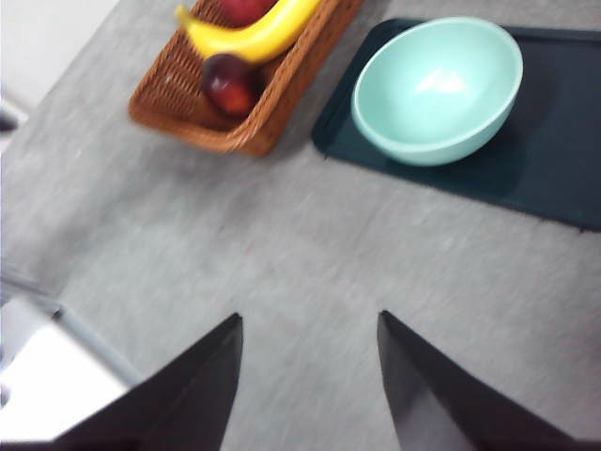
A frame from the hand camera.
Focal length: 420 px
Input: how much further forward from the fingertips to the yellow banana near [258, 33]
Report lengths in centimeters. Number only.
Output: 38.3
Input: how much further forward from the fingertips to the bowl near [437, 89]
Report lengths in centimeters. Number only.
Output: 28.5
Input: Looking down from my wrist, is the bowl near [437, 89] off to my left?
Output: No.
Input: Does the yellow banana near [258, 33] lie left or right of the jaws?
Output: left
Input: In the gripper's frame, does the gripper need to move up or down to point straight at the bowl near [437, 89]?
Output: up
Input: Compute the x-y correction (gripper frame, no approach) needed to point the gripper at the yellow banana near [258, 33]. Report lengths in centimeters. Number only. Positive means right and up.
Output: -5.2, 9.7
